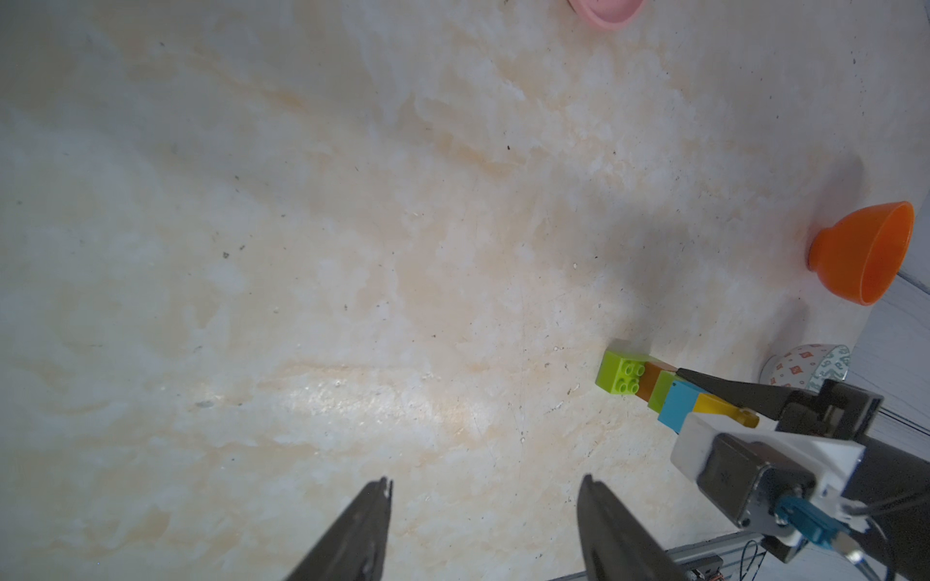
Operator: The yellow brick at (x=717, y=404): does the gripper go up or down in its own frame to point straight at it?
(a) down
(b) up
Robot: a
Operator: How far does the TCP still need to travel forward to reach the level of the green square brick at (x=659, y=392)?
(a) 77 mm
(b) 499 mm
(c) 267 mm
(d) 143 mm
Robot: d
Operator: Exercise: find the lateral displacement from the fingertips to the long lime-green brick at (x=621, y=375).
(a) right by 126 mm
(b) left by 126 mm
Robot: a
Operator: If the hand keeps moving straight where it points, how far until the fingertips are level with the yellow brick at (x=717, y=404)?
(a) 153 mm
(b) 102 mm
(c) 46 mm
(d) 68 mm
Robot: b
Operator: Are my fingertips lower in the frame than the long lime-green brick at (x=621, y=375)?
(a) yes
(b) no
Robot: a
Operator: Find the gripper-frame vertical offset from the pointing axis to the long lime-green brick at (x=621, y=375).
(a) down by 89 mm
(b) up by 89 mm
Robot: a
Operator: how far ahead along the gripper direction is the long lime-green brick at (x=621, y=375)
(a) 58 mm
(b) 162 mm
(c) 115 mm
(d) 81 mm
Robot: b
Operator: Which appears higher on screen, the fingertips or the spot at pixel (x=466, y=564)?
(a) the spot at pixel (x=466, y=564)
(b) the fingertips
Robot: b
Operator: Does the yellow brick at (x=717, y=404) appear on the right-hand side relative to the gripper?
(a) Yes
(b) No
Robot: a
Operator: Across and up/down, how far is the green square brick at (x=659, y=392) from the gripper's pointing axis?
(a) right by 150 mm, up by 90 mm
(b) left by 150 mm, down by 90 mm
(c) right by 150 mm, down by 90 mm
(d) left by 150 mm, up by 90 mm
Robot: c
